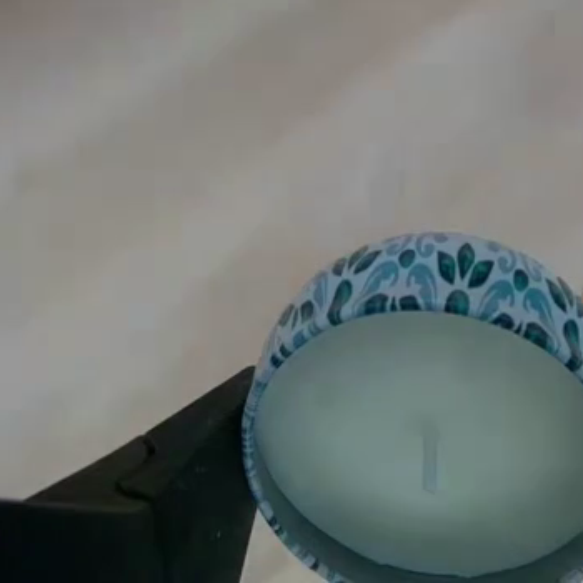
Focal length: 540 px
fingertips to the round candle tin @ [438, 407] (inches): 0.9
